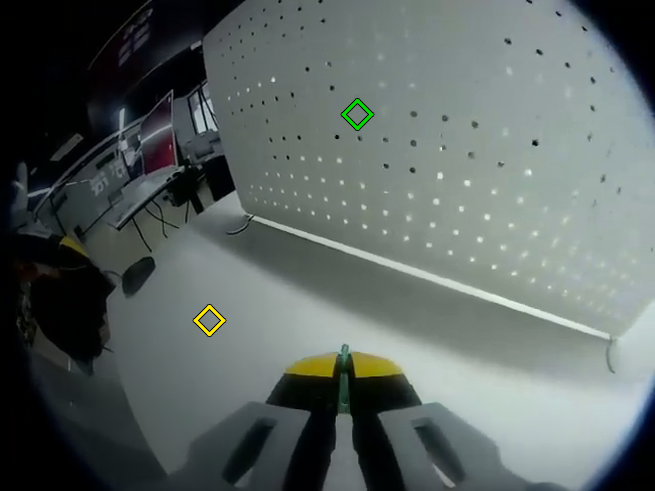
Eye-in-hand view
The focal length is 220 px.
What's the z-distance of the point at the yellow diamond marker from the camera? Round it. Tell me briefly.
Close to 9 inches.

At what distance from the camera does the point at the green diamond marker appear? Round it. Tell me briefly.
It's 7 inches away.

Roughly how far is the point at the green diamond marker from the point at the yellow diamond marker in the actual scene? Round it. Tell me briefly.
Best guess: 11 inches.

